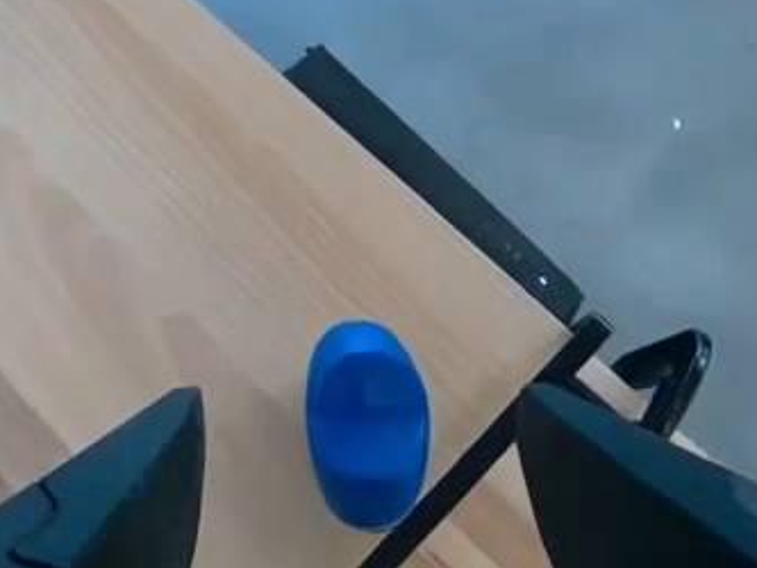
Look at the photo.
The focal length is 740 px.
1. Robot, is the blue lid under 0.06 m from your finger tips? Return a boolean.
False
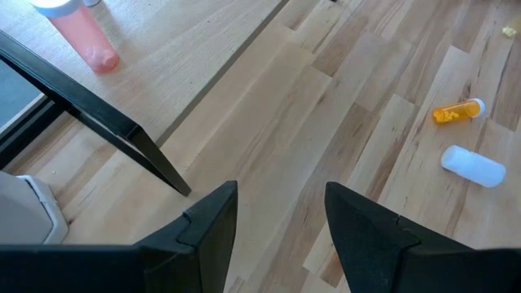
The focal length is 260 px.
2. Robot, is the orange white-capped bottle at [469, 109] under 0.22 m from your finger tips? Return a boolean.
False
